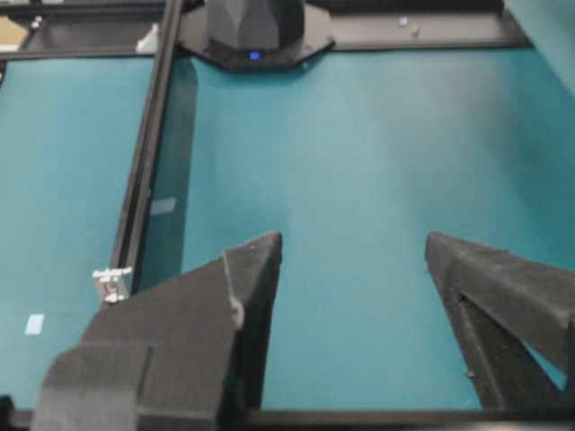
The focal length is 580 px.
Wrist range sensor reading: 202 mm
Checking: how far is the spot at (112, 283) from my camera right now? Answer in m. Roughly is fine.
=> 0.40 m
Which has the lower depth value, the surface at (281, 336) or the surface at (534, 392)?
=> the surface at (534, 392)
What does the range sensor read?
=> 202 mm
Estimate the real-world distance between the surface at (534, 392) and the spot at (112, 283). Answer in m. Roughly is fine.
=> 0.32 m
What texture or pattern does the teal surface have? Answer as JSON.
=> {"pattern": "plain"}
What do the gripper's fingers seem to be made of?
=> Dark plastic or rubber
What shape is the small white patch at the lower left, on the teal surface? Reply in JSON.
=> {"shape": "rectangle"}
